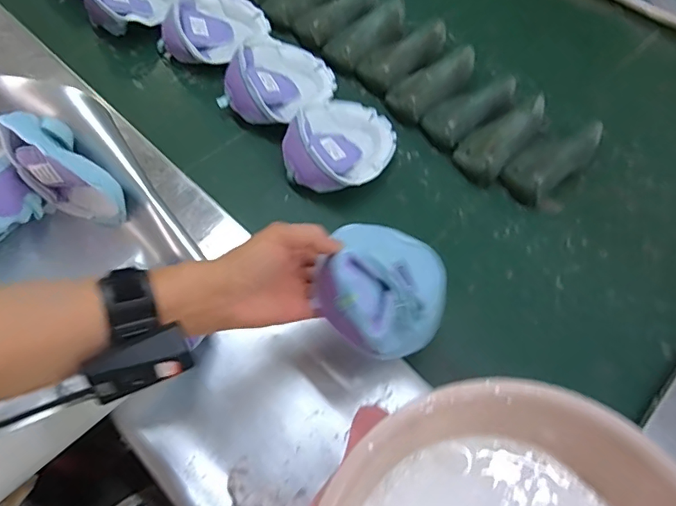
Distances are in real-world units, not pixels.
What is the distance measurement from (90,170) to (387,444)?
41.3 centimetres

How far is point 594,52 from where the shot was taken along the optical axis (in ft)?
2.746

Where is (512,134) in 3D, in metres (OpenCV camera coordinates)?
(0.240, -0.163, 0.685)

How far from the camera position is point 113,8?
80.4cm

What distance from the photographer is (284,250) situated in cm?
41.6

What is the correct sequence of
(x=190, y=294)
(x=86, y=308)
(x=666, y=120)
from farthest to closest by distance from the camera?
(x=666, y=120)
(x=190, y=294)
(x=86, y=308)

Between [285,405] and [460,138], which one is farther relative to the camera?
[460,138]

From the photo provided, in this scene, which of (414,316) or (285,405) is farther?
(285,405)

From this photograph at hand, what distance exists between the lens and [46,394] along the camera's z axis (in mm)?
475

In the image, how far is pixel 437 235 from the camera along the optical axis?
65.0cm

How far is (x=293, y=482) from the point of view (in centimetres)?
46.7

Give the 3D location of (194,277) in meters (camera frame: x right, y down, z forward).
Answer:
(-0.112, 0.019, 0.388)

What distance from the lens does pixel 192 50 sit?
764 millimetres

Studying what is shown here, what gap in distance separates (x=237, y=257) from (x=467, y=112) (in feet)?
1.449

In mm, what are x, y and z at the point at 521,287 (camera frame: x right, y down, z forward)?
(228, 43, 617)

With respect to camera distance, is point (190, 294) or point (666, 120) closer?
point (190, 294)

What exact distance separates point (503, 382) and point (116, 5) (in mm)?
809

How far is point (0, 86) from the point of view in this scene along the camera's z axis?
587 millimetres

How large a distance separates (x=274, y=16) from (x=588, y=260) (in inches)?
25.61

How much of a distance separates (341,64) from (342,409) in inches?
21.07

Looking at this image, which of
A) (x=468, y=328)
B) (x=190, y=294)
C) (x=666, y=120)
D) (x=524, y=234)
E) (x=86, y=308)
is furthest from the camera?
(x=666, y=120)

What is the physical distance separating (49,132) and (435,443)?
509 mm

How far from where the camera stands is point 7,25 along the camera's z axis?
784 mm
